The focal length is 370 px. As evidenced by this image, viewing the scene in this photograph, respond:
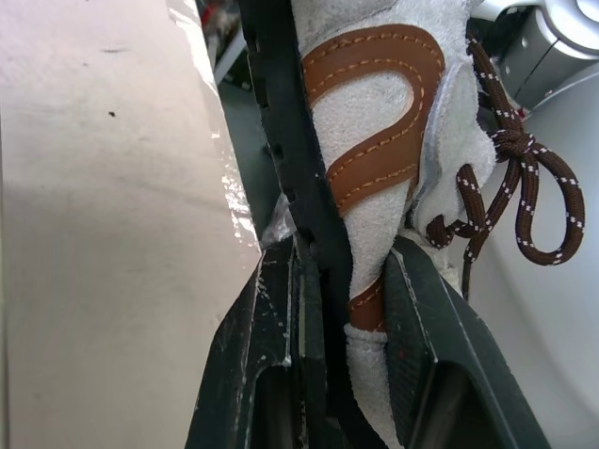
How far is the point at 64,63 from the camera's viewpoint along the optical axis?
0.943ft

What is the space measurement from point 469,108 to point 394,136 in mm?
24

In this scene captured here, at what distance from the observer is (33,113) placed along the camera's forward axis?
25.0 cm

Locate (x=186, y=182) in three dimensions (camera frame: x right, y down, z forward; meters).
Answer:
(-0.093, -0.035, 0.305)

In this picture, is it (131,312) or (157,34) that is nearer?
(131,312)

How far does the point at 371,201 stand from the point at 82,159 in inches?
9.83

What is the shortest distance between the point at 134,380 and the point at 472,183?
20.3 centimetres

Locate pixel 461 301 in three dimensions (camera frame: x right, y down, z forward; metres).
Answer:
(0.029, 0.014, 0.066)

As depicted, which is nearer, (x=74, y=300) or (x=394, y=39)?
(x=394, y=39)

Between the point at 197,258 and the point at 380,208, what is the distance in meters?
0.222

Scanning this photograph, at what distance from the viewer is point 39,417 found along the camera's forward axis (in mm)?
173

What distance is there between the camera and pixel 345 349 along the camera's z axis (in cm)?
8.1

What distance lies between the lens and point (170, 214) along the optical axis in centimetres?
28.0

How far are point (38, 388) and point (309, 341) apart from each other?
0.182 meters

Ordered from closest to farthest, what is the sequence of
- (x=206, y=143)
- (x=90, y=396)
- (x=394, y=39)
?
(x=394, y=39)
(x=90, y=396)
(x=206, y=143)

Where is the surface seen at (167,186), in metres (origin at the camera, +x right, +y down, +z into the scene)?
(-0.104, -0.030, 0.291)

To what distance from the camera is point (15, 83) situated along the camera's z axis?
253 mm

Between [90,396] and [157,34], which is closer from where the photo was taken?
[90,396]

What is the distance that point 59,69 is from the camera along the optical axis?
11.12 inches

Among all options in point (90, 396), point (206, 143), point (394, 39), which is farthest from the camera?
point (206, 143)

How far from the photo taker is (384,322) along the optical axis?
7.7cm

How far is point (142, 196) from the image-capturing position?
0.272 m

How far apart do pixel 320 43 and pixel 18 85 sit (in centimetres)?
27.4
